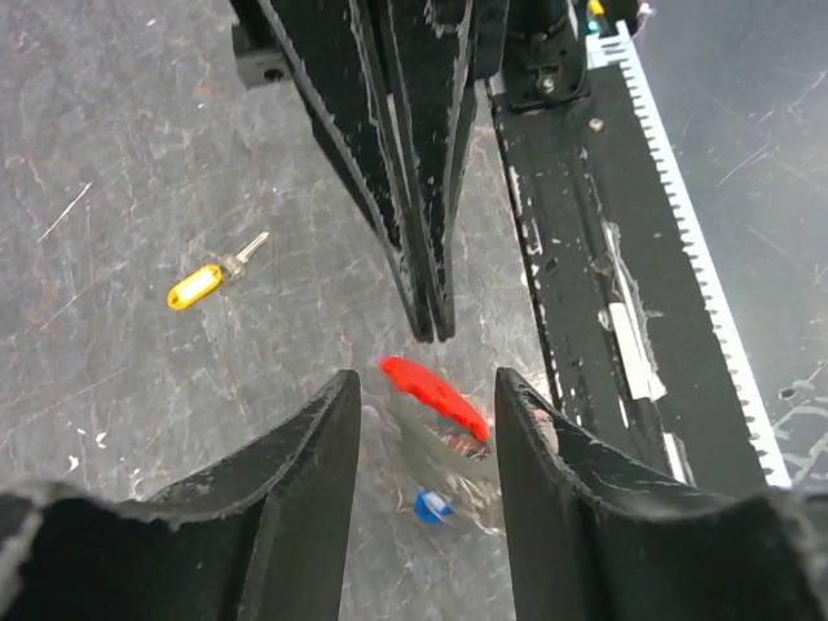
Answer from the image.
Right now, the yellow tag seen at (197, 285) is 0.35 metres from the gripper tips.
